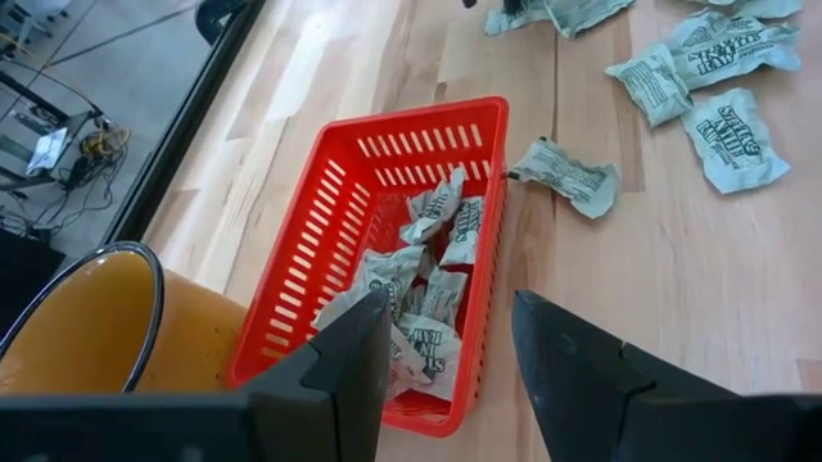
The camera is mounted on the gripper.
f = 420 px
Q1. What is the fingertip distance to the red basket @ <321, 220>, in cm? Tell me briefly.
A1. About 14.4 cm.

